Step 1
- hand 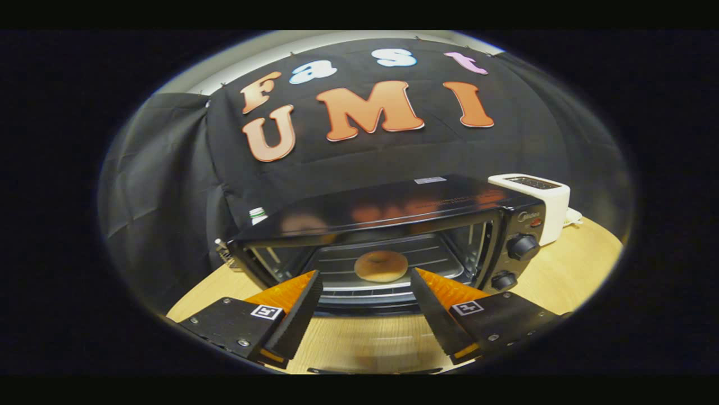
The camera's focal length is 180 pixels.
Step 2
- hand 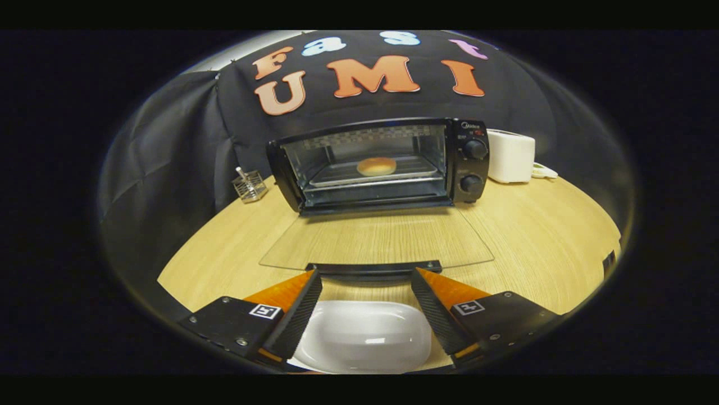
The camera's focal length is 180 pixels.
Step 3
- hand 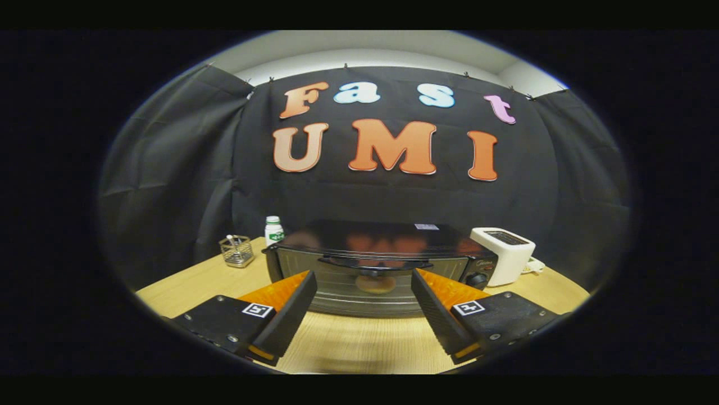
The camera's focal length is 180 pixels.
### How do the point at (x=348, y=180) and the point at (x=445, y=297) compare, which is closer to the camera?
The point at (x=445, y=297).

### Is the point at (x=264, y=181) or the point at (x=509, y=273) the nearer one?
The point at (x=509, y=273).

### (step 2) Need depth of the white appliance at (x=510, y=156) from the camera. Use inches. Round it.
12 inches.

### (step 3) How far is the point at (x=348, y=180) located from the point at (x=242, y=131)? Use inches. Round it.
26 inches.

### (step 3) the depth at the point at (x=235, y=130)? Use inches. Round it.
27 inches.

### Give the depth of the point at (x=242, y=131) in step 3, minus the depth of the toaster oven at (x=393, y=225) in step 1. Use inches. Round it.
21 inches.

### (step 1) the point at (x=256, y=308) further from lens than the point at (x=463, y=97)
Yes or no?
No.

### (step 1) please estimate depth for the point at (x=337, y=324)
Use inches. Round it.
9 inches.

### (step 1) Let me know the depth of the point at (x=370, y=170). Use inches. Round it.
23 inches.

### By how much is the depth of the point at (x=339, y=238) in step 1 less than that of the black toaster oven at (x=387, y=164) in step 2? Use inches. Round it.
7 inches.

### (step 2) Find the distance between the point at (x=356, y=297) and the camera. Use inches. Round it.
8 inches.

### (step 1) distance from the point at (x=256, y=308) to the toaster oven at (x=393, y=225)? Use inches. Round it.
5 inches.

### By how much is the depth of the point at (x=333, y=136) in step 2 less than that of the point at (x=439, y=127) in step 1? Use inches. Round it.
9 inches.

